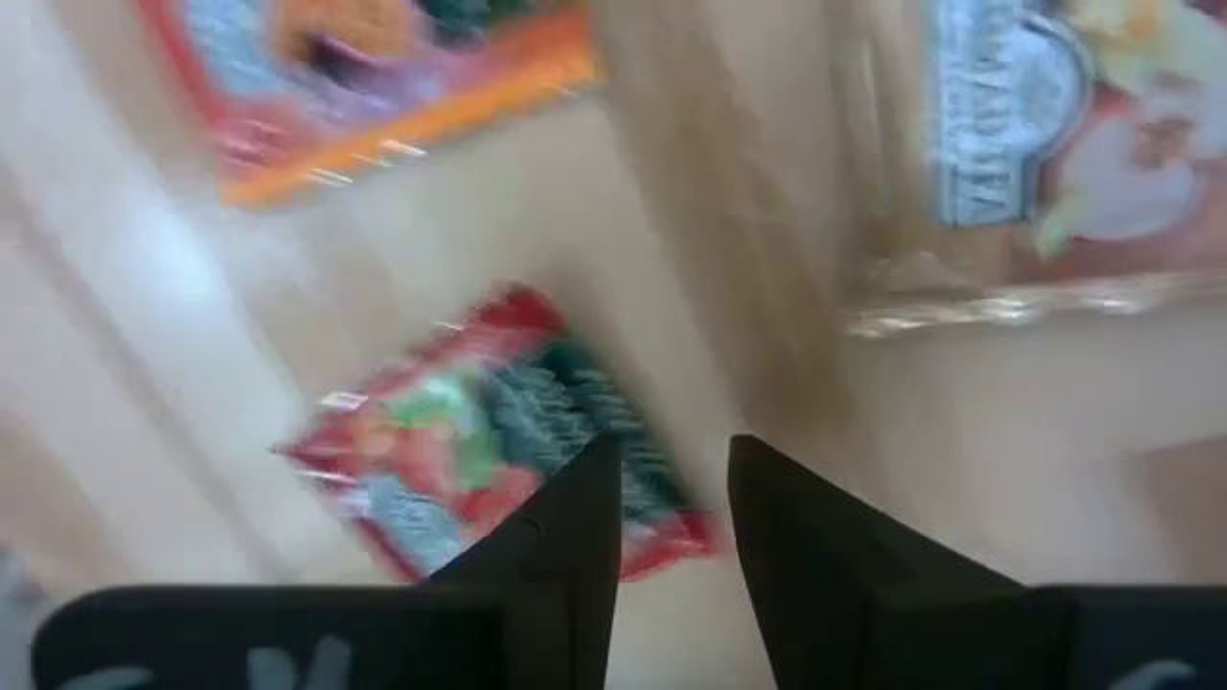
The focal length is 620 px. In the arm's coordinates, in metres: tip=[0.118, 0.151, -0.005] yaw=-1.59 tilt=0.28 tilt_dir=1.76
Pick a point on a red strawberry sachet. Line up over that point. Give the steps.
Red strawberry sachet: pixel (432, 447)
Spot straight below the gripper: (684, 427)
Error right in the image ≈ -0.053 m
Error up in the image ≈ -0.012 m
Image right, in the arm's axes = (cos(yaw), sin(yaw)) = (cos(-1.59), sin(-1.59)) = (-0.019, -1.000)
Image up, in the arm's axes = (-sin(yaw), cos(yaw)) = (1.000, -0.019)
Move = error right × image right + error up × image up = -0.053 × (-0.019, -1.000) + (-0.012) × (1.000, -0.019) = (-0.011, 0.053) m
Target = tip + move = (0.118, 0.151) + (-0.011, 0.053) = (0.107, 0.204) m
Length of the move = √((-0.011)² + 0.053²) = 0.054 m
Already lined up (within 0.02 m)? 0.054 ≥ 0.02, so no
